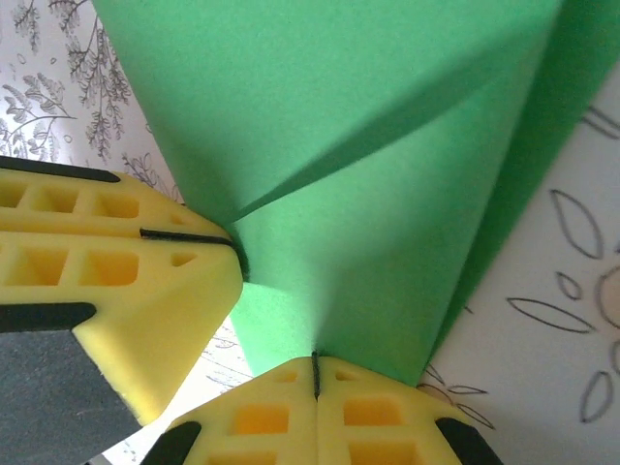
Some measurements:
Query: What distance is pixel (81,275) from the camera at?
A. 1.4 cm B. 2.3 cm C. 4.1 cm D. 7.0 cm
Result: D
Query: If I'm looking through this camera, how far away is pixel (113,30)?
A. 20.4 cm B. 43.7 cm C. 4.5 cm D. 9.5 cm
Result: D
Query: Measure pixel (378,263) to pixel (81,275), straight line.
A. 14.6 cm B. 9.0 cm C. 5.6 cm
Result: C
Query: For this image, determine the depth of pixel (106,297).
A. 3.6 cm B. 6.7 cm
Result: B
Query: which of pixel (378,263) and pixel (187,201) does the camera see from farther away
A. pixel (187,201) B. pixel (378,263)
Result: A
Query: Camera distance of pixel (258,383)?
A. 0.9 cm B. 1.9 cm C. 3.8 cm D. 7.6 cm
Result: D
